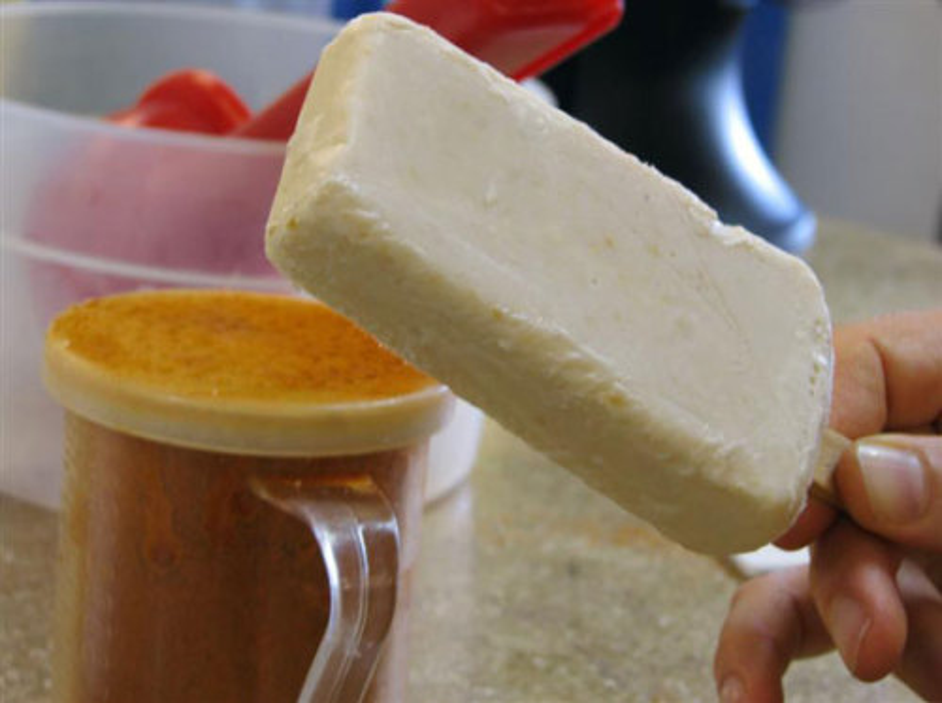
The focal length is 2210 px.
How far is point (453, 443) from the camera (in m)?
0.473
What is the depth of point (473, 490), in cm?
48.4
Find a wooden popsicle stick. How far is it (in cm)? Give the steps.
Position in the image: (828, 468)
Edge pixels: (824, 502), (833, 430)
Size in pixels = √((833 − 824)² + (502 − 430)²) = 73 px
True size ≈ 1.1 cm
Distance = focal length × true size ÷ size in pixels = 2210 × 1.1 ÷ 73 = 33.3 cm
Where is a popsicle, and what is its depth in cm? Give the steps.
Position in the image: (560, 285)
Edge pixels: (311, 98), (809, 477)
Size in pixels = √((809 − 311)² + (477 − 98)²) = 626 px
True size ≈ 8.4 cm
Distance = focal length × true size ÷ size in pixels = 2210 × 8.4 ÷ 626 = 29.7 cm
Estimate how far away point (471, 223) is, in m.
0.289
